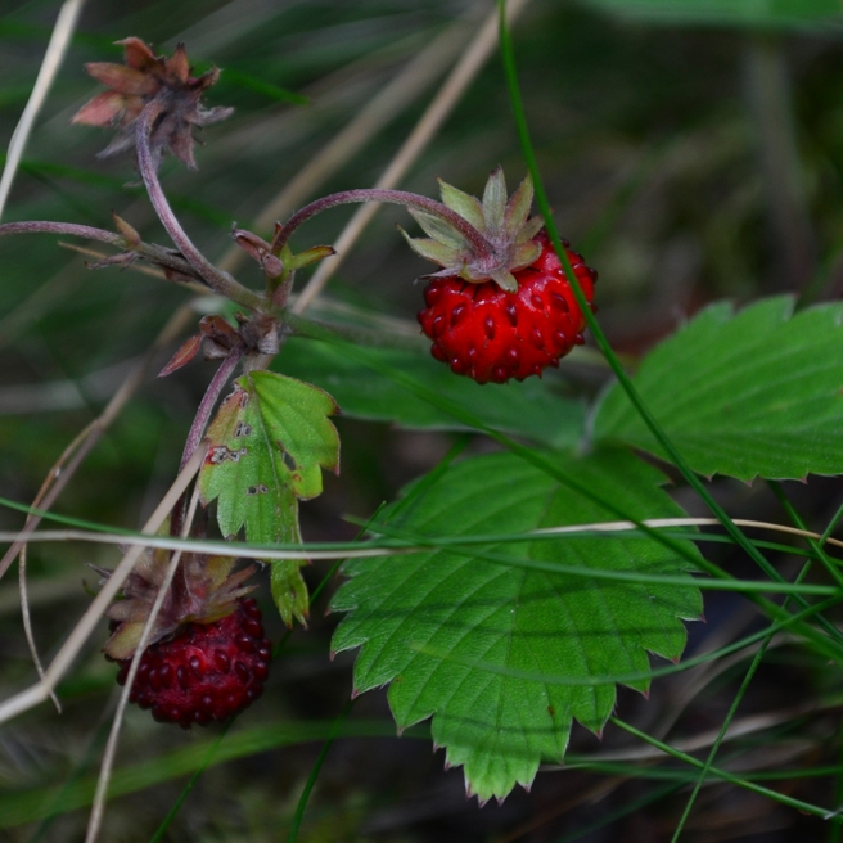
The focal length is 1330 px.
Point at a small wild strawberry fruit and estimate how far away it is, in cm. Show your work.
Position in the image: (500, 288)
Edges: (470, 195), (523, 378)
Apparent size = √((523 - 470)² + (378 - 195)²) = 191 px
Physical size ≈ 1.4 cm
Distance from the camera = focal length × physical size / apparent size = 1330 × 1.4 / 191 = 9.7 cm
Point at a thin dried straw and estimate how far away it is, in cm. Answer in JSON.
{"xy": [387, 550], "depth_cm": 9.4}
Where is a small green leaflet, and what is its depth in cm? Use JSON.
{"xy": [812, 396], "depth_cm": 11.0}
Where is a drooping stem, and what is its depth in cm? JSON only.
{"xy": [84, 233], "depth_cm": 9.5}
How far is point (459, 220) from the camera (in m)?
0.096
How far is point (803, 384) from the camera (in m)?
0.111
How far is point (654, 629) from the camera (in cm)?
9.5
